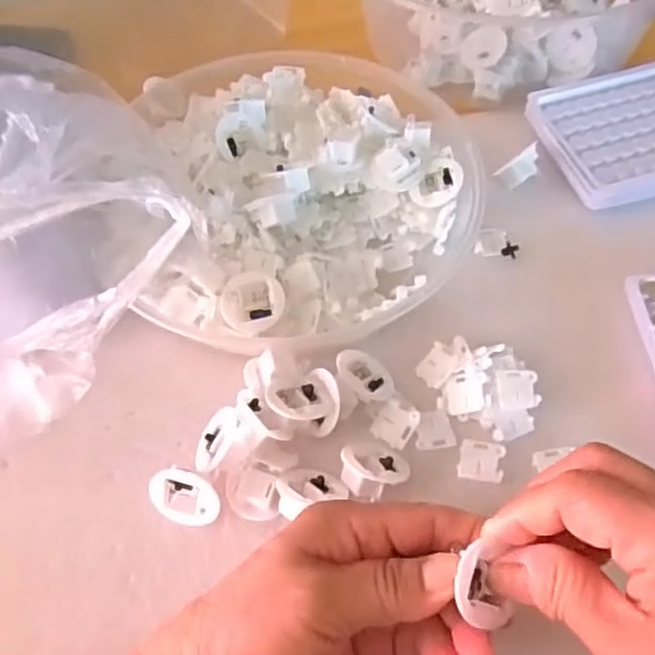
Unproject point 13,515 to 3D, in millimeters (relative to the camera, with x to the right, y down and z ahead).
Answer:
(-148, 89, 323)

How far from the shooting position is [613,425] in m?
0.340

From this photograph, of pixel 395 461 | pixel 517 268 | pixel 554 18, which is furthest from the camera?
pixel 554 18

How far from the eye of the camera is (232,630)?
0.798 ft

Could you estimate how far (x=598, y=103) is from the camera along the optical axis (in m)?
0.453

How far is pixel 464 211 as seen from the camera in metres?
0.394

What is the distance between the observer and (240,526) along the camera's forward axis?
0.325 meters

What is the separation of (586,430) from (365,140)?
20.8 cm

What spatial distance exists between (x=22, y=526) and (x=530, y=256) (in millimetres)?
304

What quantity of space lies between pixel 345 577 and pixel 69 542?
0.473 ft

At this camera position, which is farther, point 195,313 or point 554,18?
point 554,18

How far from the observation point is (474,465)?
331 mm

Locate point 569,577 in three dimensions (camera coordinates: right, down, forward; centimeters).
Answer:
(8.1, 8.4, 23.1)

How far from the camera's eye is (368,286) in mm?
385

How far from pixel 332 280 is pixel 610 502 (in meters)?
0.198

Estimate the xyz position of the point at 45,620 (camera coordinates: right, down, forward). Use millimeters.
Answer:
(-123, 128, 300)

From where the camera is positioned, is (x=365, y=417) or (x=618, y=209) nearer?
(x=365, y=417)

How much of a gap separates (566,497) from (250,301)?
0.627 ft

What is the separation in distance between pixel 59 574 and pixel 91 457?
56 millimetres

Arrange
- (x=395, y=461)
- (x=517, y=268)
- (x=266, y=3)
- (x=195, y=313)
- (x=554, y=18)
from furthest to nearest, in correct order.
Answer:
(x=266, y=3) → (x=554, y=18) → (x=517, y=268) → (x=195, y=313) → (x=395, y=461)

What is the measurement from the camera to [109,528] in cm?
32.2

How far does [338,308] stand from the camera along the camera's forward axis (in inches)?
14.31

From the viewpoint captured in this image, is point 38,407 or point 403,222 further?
point 403,222
